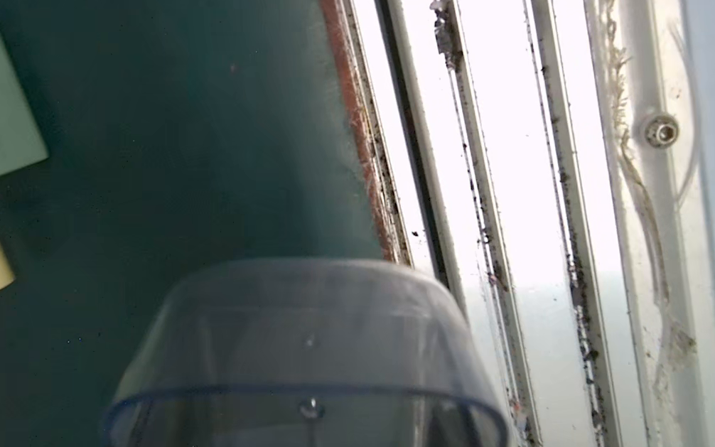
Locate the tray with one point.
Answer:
[307, 334]

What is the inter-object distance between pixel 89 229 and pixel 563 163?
177 mm

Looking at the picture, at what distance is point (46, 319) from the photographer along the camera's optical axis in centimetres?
18.6

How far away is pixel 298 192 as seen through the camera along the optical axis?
0.175m

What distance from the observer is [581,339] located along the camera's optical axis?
196 mm

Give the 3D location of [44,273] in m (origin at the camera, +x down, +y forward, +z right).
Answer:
(0.018, 0.180, -0.123)

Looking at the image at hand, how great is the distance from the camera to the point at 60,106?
0.162 meters

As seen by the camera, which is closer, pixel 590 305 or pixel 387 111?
pixel 387 111

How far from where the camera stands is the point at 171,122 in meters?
0.165

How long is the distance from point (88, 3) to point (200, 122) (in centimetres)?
5.4

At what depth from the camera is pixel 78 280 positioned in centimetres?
18.1

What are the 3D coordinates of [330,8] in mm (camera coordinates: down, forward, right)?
(-69, 158, -10)

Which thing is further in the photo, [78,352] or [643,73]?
[78,352]

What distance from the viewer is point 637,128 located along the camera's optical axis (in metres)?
0.171

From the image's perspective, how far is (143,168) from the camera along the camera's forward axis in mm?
170

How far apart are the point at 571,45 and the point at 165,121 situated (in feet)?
0.471

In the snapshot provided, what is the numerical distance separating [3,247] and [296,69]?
132mm
